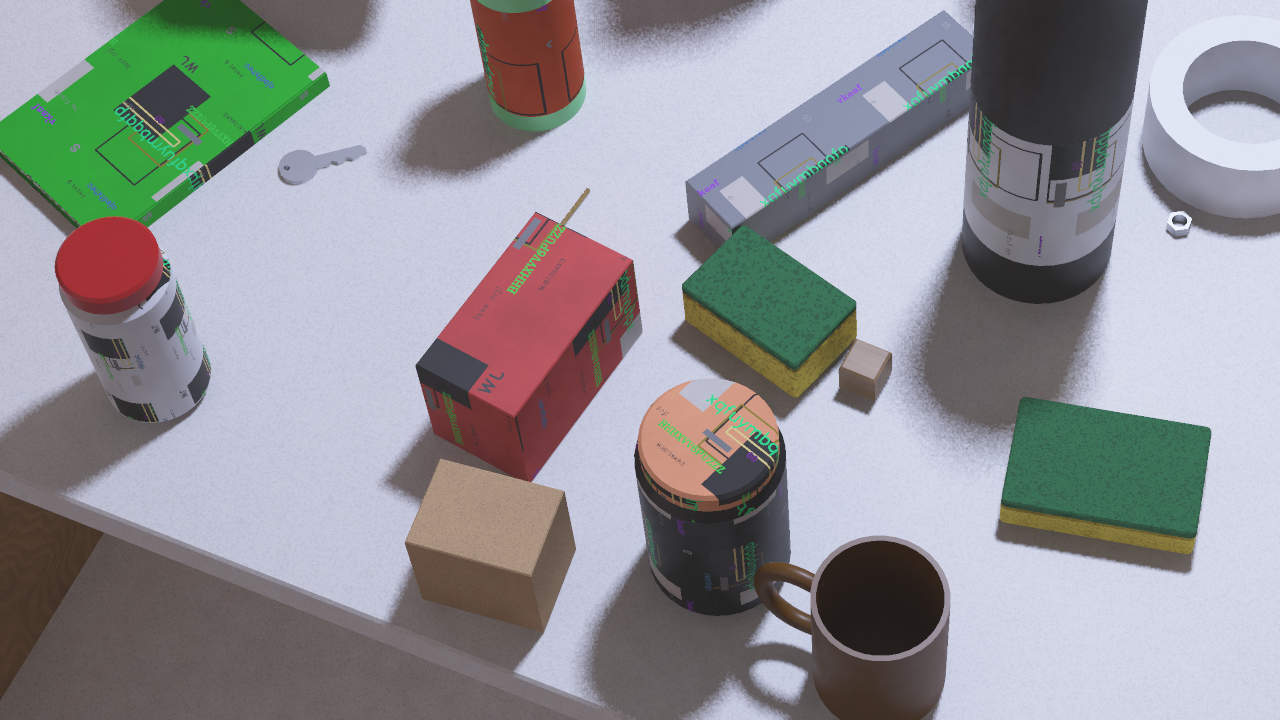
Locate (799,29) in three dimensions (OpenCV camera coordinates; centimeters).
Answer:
(10.0, -20.7, 163.1)

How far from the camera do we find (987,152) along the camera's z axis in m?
1.416

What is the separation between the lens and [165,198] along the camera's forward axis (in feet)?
5.190

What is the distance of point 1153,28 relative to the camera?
161.1cm

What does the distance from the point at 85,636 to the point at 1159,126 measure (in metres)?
1.147

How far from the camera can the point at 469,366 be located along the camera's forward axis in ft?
4.681

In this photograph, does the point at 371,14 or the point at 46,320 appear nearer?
the point at 46,320

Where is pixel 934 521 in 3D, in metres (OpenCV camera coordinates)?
(0.163, 0.090, 1.442)

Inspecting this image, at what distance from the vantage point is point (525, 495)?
1.391 metres

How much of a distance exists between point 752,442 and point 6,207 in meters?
0.545

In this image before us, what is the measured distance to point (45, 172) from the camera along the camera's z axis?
159.7 centimetres

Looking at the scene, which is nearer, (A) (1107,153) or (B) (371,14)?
(A) (1107,153)

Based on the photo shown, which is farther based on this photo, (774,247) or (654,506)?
(774,247)

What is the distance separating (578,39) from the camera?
157.1cm

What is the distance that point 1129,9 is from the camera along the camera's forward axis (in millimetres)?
1315

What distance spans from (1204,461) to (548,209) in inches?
16.55

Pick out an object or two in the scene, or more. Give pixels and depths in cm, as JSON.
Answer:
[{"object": "block", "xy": [865, 370], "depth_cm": 147.0}]

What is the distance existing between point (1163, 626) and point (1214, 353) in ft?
0.581
